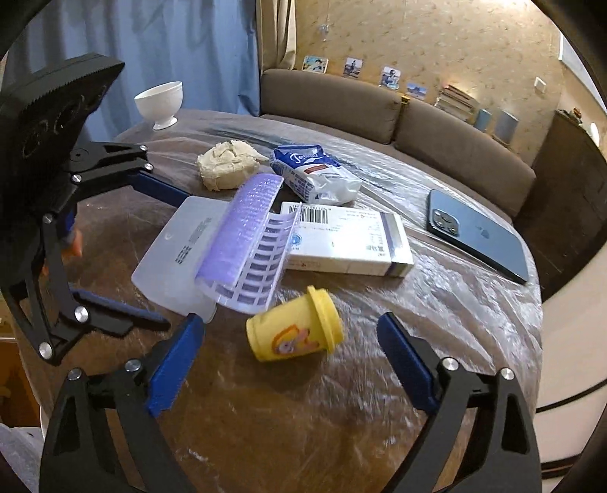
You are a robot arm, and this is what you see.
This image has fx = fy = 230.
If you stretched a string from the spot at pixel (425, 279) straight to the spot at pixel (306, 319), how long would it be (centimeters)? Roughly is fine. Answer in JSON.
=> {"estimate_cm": 11}
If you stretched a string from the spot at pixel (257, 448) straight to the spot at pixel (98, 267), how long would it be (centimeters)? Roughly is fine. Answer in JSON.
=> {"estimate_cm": 19}
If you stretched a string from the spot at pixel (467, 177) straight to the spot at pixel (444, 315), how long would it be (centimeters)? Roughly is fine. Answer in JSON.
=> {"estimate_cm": 145}
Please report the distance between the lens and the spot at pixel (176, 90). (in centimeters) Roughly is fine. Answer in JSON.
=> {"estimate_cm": 27}
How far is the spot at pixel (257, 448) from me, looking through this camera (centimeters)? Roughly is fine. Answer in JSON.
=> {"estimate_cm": 9}
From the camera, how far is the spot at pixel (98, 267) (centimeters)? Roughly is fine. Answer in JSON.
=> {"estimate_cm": 16}
